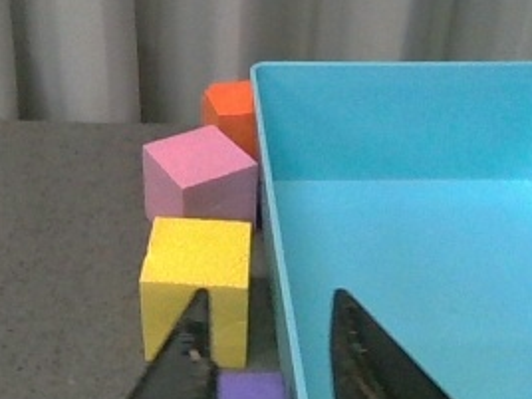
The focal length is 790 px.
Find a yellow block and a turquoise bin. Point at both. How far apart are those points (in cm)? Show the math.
Yellow block: at (193, 253), depth ≈ 45.1 cm
Turquoise bin: at (529, 247), depth ≈ 55.4 cm
Offset in the image plane ≈ 23.7 cm
Depth offset = 55.4 − 45.1 = 10.3 cm
Distance = √(offset in the image plane² + depth offset²) = √(23.7² + 10.3²) = 25.8 cm
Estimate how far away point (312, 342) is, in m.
0.48
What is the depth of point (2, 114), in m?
0.73
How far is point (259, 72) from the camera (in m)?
0.59
